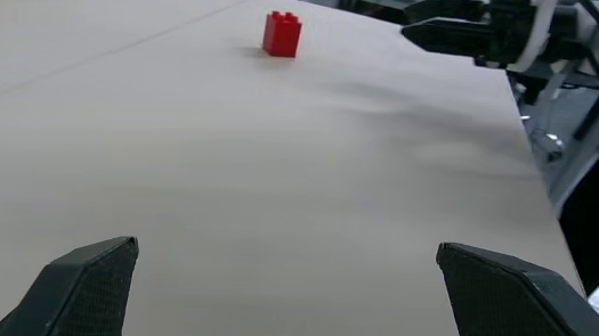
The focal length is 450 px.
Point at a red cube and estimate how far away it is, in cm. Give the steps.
Pixel: (282, 32)
Endpoints: (279, 55), (285, 13)
Size in pixels = √((285 - 279)² + (55 - 13)²) = 42 px
Real size ≈ 4.4 cm
Distance = focal length × real size / size in pixels = 450 × 4.4 / 42 = 47.1 cm
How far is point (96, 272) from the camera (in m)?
0.08
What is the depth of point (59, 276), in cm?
7.3
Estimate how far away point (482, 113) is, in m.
0.43
